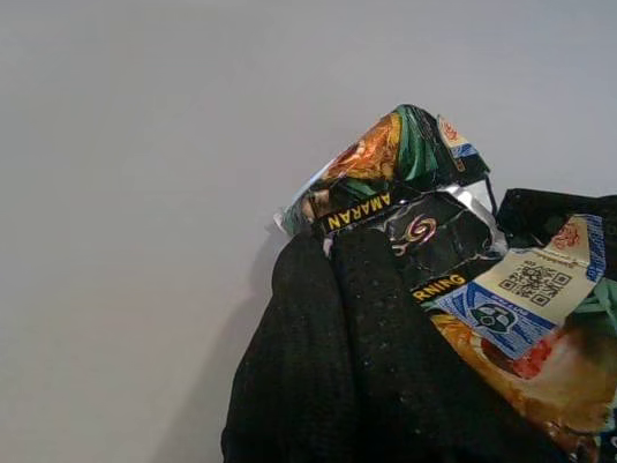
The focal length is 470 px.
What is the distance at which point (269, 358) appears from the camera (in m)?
0.064

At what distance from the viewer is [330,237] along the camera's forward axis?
11.1cm

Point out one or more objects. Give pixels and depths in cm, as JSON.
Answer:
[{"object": "wrapper", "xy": [407, 165], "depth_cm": 12.0}]

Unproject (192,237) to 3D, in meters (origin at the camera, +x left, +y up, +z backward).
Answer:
(0.034, -0.002, -0.138)

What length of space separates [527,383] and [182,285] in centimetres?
8.6

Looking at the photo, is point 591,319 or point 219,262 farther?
point 219,262

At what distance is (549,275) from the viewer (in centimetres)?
10.1

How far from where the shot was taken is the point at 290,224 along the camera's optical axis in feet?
0.386

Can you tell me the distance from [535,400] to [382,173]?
6.0 centimetres

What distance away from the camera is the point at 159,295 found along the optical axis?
0.412 feet

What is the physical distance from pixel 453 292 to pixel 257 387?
5.6cm

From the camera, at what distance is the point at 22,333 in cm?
11.7

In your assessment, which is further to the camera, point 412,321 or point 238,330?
point 238,330

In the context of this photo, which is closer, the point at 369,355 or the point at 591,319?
the point at 369,355

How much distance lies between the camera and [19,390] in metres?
0.108

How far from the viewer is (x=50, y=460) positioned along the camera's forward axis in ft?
0.326

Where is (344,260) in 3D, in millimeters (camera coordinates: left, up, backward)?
(-6, -5, -88)

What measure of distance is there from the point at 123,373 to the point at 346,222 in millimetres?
64
